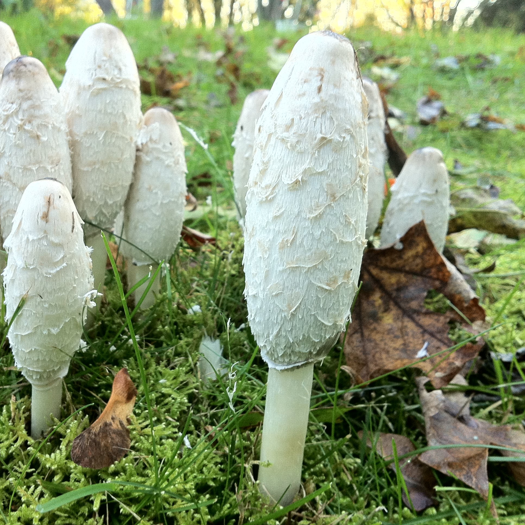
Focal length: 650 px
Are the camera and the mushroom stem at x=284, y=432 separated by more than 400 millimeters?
No.
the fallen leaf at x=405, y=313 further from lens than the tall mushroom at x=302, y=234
Yes.
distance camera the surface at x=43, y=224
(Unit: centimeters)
Approx. 20.6 centimeters.
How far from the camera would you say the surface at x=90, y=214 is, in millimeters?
Approx. 266 millimeters.
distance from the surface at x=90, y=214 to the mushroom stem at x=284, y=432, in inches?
Approx. 4.5 inches.
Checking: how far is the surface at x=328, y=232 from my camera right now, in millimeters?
Approx. 188 millimeters.
